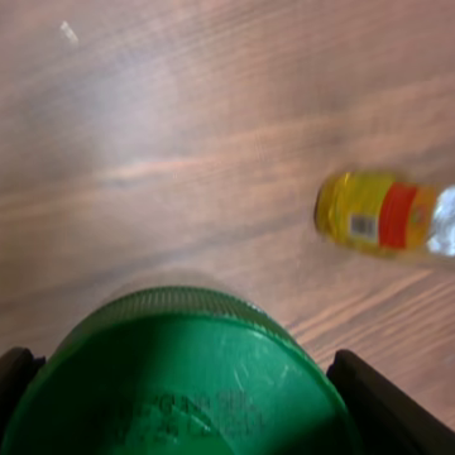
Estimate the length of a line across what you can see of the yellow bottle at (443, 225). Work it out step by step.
Real size ≈ 4.3 cm
Edge pixels: (437, 262), (451, 185)
Apparent size = sqrt((451 - 437)^2 + (262 - 185)^2) = 78 px
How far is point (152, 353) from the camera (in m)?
0.068
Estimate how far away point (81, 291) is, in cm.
31.2
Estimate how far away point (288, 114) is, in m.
0.325
